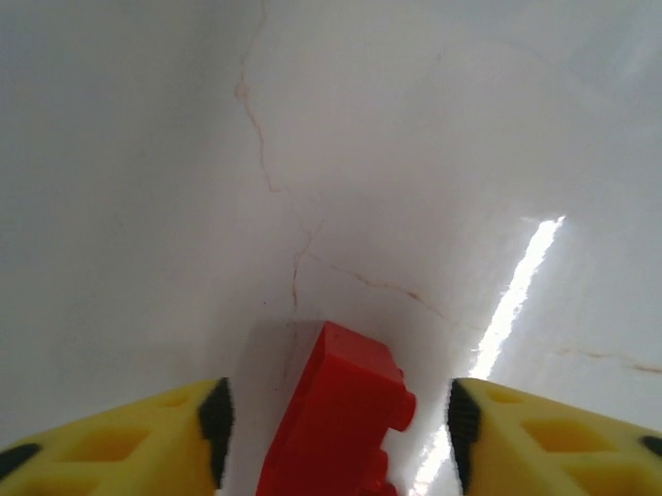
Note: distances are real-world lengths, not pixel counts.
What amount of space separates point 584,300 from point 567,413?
0.194ft

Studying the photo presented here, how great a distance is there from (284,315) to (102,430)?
5.6cm

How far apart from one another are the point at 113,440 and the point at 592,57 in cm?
14.9

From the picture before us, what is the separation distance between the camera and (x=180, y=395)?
0.269 feet

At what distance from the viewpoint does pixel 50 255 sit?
11.5 cm

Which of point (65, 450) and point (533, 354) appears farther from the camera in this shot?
point (533, 354)

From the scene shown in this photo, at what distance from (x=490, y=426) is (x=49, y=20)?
5.77 inches

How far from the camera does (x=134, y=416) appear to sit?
7.2 centimetres

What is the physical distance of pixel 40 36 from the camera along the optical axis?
11.1cm

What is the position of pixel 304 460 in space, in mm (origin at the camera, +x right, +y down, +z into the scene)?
(-6, 47, 90)

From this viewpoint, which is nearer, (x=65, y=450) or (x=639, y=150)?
(x=65, y=450)

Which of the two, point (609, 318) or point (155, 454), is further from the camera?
point (609, 318)

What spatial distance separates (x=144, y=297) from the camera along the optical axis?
4.58 inches

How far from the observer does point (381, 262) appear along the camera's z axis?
0.117 m

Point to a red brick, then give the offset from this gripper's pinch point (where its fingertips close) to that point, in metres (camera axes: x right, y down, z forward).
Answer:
[331, 439], offset (-0.002, 0.007, -0.004)

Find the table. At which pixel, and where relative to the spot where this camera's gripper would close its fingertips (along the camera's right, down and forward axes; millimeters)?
[156,155], offset (-51, -61, 20)

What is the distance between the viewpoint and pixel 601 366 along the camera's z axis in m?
0.120

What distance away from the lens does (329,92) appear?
11.3cm

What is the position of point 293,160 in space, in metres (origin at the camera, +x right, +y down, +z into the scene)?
(-0.011, -0.024, 0.114)
